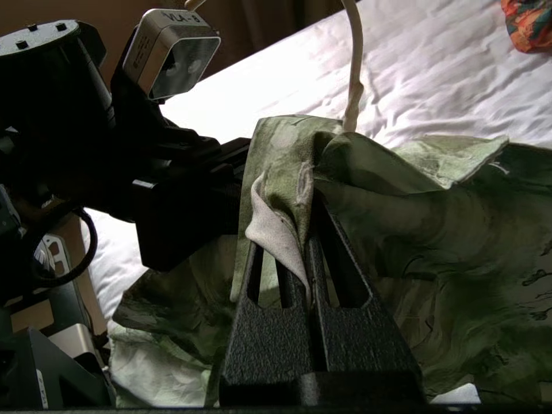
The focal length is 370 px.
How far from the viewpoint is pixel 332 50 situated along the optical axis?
82.9 centimetres

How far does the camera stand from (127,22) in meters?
1.456

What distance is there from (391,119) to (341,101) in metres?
0.111

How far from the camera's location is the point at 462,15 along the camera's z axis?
2.661ft

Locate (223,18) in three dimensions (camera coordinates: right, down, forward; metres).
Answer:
(-0.229, -0.826, 1.603)

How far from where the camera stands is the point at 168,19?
20.4 cm

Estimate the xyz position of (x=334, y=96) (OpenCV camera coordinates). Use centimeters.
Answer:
(11.9, -22.5, 75.4)

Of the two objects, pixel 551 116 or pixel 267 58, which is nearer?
pixel 551 116

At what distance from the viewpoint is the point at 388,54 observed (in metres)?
0.790

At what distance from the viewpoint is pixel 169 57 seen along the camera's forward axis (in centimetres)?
20.9

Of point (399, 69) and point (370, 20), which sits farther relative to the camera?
point (370, 20)

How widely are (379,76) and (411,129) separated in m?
0.160

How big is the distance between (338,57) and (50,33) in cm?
70.0

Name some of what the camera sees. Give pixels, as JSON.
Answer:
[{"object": "hanger", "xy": [353, 69]}, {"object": "shirt", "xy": [468, 230]}]

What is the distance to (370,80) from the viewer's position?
0.765m

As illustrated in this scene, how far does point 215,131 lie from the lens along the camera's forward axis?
75.9 cm

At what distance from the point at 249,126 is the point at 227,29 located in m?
1.104

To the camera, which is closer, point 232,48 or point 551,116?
point 551,116
